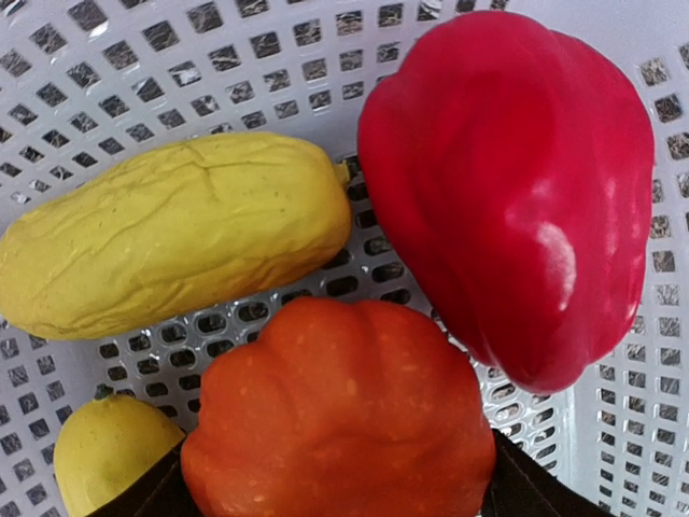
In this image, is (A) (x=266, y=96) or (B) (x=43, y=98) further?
(A) (x=266, y=96)

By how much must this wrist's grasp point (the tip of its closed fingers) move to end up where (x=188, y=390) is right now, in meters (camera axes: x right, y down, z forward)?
(-0.057, -0.005, 0.032)

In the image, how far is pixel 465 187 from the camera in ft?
0.197

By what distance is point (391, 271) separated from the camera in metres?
0.124

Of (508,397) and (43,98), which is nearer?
(43,98)

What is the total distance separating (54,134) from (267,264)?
68mm

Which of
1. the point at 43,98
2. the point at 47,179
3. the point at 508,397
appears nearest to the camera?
the point at 43,98

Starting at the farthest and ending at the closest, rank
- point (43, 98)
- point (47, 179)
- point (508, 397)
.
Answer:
point (508, 397) > point (47, 179) > point (43, 98)

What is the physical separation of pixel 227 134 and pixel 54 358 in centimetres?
10.9

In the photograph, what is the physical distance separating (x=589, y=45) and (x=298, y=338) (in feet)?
0.302

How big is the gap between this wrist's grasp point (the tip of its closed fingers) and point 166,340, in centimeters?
7.6

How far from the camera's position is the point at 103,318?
0.275 ft

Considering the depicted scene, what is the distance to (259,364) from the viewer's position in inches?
2.74

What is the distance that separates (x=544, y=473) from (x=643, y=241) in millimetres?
58

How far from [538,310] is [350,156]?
8.1 cm

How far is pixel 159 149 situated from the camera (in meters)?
0.085

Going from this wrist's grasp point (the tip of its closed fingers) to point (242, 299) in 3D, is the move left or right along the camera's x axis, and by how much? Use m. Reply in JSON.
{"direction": "left", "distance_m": 0.034}

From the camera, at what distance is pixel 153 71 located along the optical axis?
0.232 feet

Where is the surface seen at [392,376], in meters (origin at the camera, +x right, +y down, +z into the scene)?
(0.011, 0.023, 0.069)

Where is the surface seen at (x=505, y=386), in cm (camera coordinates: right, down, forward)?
(6.5, 4.8, 12.5)

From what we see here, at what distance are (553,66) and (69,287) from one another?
11.9cm

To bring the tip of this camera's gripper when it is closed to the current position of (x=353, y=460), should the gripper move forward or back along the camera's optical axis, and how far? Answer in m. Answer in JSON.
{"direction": "back", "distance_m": 0.032}

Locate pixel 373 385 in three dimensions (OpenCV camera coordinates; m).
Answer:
(0.007, 0.023, 0.067)

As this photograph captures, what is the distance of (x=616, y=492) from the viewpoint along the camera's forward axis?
0.102 meters

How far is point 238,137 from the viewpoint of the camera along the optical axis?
0.087 meters

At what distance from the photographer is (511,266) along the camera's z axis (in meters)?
0.061
